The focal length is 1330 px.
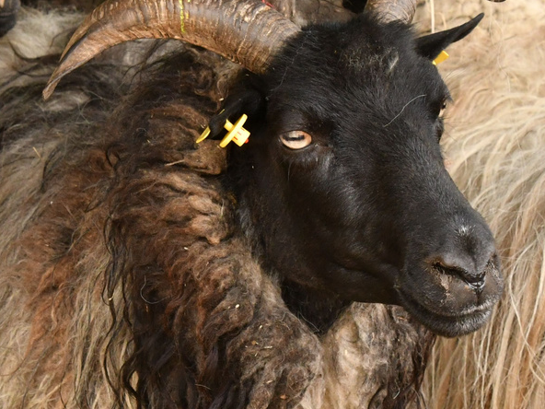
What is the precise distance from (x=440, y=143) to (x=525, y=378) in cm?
61

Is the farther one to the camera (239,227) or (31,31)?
(31,31)

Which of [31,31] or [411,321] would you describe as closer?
[411,321]

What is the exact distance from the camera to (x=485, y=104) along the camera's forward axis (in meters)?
3.86

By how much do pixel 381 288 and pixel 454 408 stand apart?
33.7 inches

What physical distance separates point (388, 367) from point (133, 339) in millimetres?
562

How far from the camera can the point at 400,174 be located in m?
2.62

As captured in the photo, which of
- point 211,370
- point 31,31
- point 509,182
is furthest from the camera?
point 31,31

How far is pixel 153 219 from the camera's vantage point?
2.80m

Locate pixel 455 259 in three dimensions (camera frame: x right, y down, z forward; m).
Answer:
(0.34, 0.10, 2.51)

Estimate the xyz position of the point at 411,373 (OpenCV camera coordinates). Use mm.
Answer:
(305, 375, 2977)

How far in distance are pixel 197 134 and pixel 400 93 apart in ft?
1.45

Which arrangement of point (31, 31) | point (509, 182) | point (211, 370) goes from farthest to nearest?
1. point (31, 31)
2. point (509, 182)
3. point (211, 370)

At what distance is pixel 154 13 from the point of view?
2793 millimetres

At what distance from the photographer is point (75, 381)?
9.70 feet

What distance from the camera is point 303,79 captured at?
2.71 meters

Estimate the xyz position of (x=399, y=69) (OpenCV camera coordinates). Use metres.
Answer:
(0.26, -0.27, 2.76)

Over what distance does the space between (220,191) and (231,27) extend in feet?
1.13

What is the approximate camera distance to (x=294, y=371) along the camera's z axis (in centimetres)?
277

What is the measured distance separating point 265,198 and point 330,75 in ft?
0.96

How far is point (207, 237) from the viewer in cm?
279

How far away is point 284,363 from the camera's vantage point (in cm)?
277

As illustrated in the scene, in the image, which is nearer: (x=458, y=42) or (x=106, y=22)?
(x=106, y=22)
